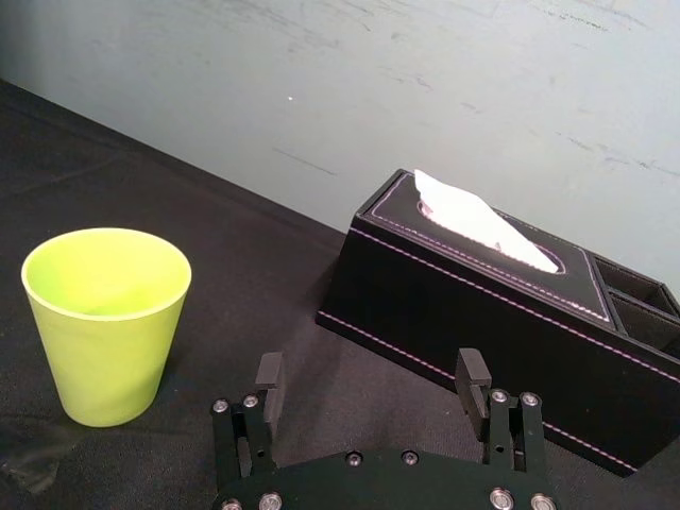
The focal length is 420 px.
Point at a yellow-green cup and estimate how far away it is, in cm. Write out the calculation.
Position in the image: (104, 287)
Opposite edges: (91, 228), (148, 405)
Size in the image = sqrt((148 - 91)^2 + (405 - 228)^2) = 186 px
Physical size: about 9.2 cm
Depth = focal length * physical size / size in the image = 420 * 9.2 / 186 = 20.8 cm
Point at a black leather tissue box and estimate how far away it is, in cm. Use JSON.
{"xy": [584, 335], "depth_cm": 24.5}
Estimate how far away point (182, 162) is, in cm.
45.8
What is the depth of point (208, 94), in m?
0.71
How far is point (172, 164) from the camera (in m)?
0.45
